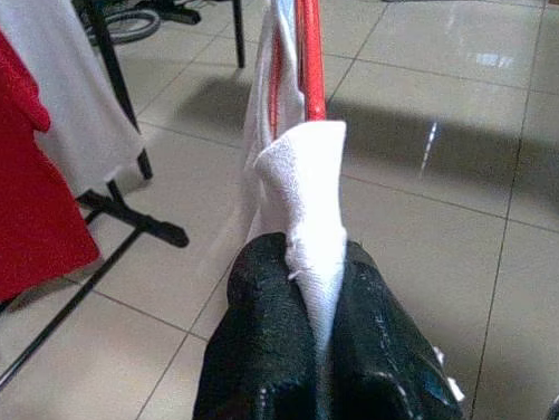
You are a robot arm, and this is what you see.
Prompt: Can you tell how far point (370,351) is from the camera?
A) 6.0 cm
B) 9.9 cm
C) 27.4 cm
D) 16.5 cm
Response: A) 6.0 cm

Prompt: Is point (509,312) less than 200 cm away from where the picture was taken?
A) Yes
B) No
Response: A) Yes

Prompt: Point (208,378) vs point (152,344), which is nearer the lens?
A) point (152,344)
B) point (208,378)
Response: B) point (208,378)

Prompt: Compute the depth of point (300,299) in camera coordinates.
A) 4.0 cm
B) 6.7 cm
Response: B) 6.7 cm

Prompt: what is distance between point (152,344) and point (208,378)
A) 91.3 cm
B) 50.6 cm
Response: A) 91.3 cm

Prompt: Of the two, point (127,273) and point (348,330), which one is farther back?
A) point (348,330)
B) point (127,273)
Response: B) point (127,273)

